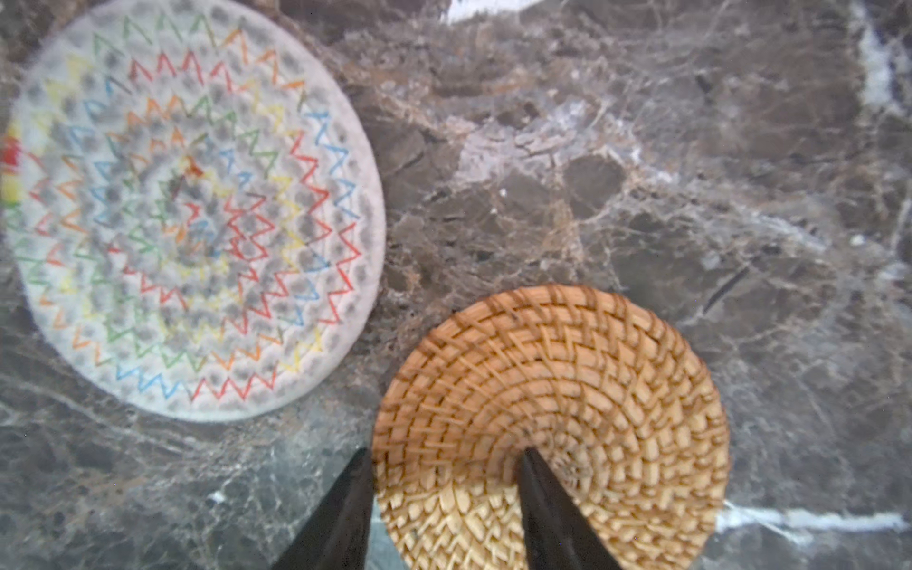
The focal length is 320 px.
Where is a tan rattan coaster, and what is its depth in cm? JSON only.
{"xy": [568, 394], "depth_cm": 9.1}
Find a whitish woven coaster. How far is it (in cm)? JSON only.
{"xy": [192, 206], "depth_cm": 8.6}
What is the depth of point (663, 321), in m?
0.093
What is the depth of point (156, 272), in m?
0.089
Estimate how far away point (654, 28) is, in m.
0.084
